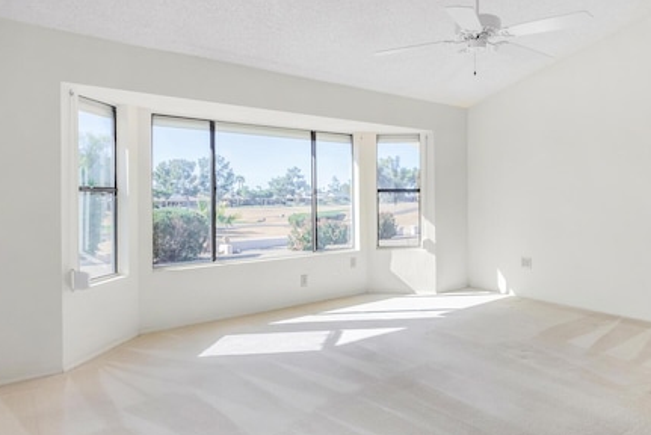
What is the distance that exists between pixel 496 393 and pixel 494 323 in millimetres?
1679

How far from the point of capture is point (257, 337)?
14.4 feet

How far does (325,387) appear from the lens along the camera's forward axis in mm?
3216

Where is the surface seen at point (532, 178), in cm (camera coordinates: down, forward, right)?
(-49, 549, 262)

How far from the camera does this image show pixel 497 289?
19.6 feet

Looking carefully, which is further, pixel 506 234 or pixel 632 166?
pixel 506 234

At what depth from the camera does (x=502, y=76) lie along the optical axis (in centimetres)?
536

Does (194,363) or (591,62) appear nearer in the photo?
(194,363)

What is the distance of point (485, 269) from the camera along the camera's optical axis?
6153 mm

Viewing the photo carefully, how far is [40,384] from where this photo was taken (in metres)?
3.45

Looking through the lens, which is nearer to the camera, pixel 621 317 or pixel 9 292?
pixel 9 292

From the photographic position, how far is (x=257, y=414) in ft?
9.41

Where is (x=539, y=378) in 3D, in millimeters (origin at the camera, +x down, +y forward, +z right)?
(1167, 3213, 1563)

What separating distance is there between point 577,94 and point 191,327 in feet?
16.4

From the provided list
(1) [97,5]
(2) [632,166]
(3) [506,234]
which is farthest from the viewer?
(3) [506,234]

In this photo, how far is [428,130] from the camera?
19.5 feet

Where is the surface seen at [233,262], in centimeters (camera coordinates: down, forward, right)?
(50, 524, -102)

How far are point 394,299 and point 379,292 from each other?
0.45 meters

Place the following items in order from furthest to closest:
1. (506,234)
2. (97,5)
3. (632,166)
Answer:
(506,234) > (632,166) > (97,5)

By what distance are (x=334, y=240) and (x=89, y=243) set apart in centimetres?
294

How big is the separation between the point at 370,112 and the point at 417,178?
1.32 m

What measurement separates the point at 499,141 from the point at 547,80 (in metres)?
0.97

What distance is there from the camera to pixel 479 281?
6251 millimetres
